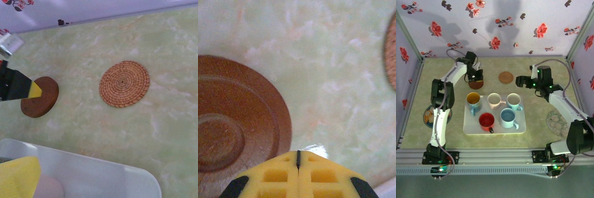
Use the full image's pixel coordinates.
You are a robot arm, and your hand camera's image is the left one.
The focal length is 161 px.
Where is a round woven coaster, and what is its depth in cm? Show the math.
Pixel: (124, 83)
Opposite edges: (100, 96), (147, 72)
Span in pixels = √((147 − 100)² + (96 − 72)²) = 53 px
Physical span ≈ 10.8 cm
Distance = focal length × physical span / span in pixels = 161 × 10.8 / 53 = 32.8 cm
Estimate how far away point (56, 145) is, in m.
0.331
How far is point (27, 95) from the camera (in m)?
0.309
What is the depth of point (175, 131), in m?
0.260
